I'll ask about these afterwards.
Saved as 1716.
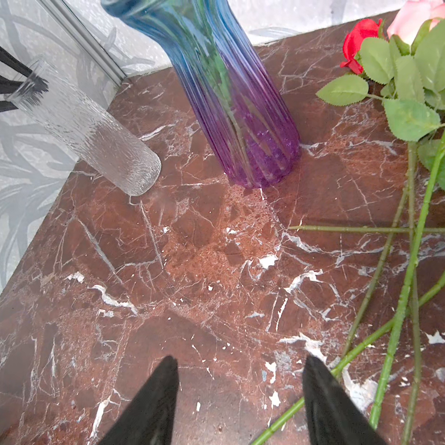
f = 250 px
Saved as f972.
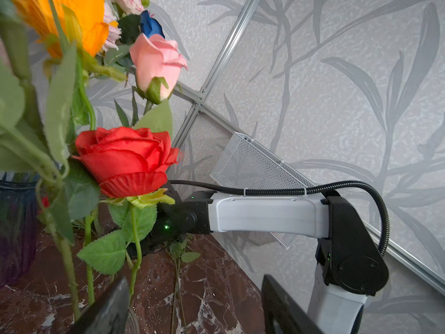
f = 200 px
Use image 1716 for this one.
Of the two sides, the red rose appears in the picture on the right.
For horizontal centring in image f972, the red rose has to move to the right.
